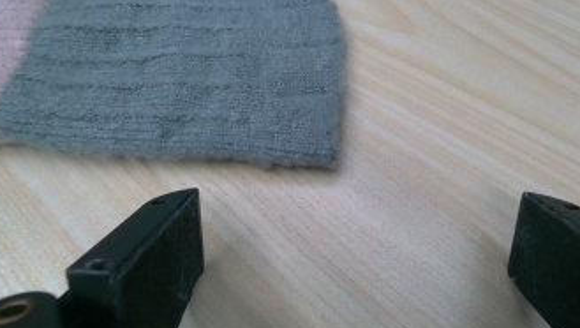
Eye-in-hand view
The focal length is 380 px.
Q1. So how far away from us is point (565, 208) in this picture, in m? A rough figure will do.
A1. 0.07 m.

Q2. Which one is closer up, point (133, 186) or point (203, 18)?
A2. Point (133, 186).

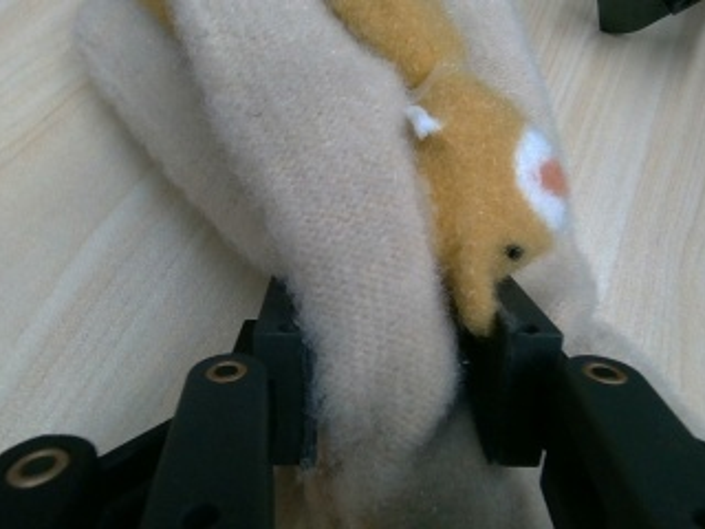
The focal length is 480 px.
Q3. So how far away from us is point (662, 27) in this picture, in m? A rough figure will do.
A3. 0.18 m.

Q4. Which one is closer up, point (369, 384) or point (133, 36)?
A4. Point (369, 384).

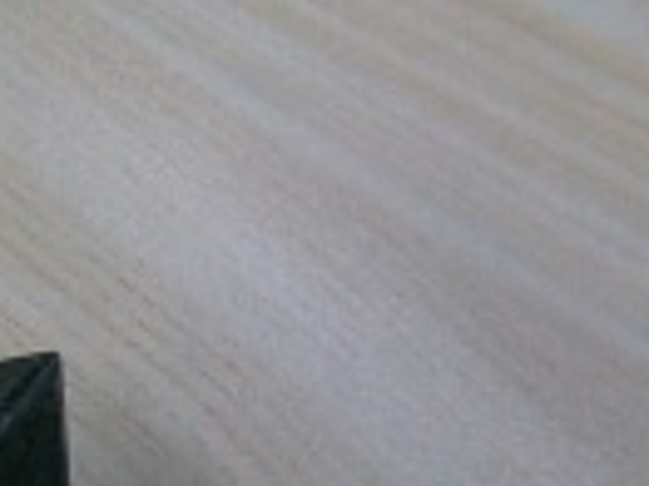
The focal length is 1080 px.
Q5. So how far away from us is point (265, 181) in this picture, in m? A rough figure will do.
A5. 0.13 m.

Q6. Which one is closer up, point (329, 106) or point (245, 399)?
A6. Point (245, 399).

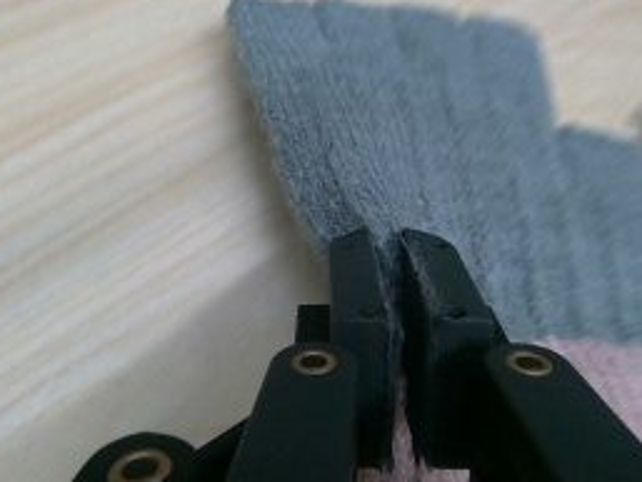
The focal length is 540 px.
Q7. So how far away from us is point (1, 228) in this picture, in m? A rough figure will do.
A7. 0.12 m.

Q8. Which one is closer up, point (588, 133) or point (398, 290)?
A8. Point (398, 290).

